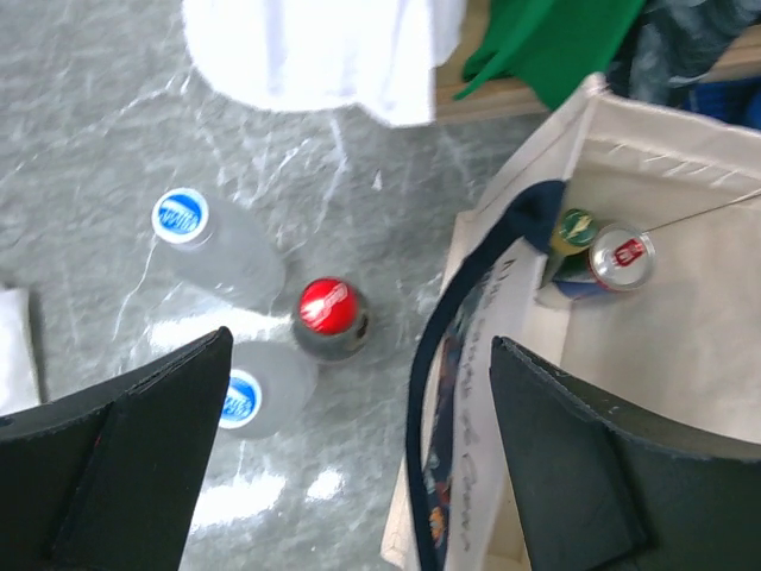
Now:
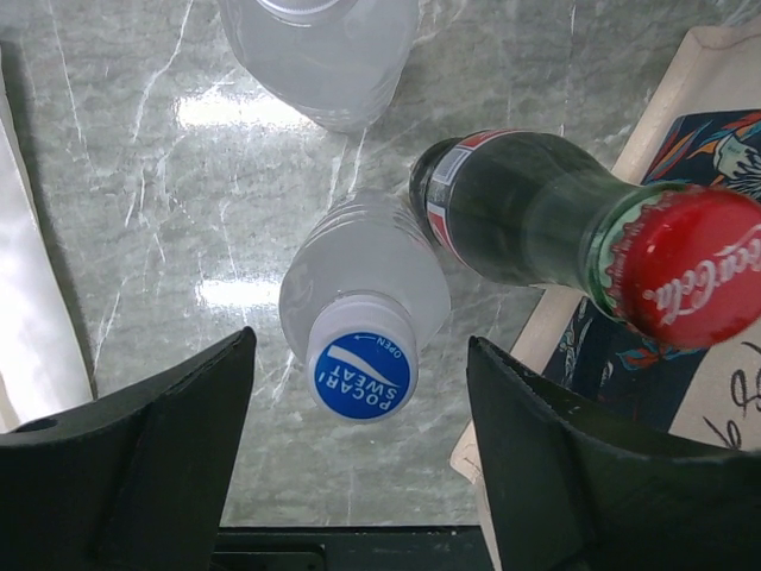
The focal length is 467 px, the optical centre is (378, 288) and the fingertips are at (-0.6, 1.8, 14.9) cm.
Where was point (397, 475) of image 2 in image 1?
out of view
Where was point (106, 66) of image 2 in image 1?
[96, 295]
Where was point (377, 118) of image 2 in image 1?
[276, 296]
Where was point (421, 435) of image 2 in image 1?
[353, 534]
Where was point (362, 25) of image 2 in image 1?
[226, 245]
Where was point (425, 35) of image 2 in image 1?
[299, 243]
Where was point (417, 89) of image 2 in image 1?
[300, 275]
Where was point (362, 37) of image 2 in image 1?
[226, 253]
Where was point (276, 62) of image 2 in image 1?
[192, 269]
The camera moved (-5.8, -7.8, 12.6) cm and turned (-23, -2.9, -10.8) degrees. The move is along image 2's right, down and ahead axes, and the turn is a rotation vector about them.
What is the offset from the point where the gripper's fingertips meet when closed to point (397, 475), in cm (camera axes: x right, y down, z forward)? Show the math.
Same point in image 1: out of view, so can't triangulate
Depth by eye ≈ 37.2 cm
Right of the camera = (x - centre x) × depth / focal length = (397 - 378) × 37.2 / 467 = 1.5 cm
Down from the camera = (y - centre y) × depth / focal length = (475 - 288) × 37.2 / 467 = 14.9 cm
From the fingertips = (right, down, depth) - fingertips = (1.5, 14.9, 37.2) - (-0.6, 1.8, 14.9) = (2.1, 13.1, 22.3) cm
Between the fingers? no
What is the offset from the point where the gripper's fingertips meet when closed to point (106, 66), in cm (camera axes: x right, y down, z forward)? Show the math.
Same point in image 1: (96, 295)
Lens distortion: small, but the shift is too small to rely on once the turn is undone
Depth by eye ≈ 28.7 cm
Right of the camera ≈ -17.0 cm
Down from the camera ≈ -13.9 cm
From the fingertips = (right, down, depth) - fingertips = (-17.0, -13.9, 28.7) - (-0.6, 1.8, 14.9) = (-16.4, -15.7, 13.8) cm
Between the fingers? no
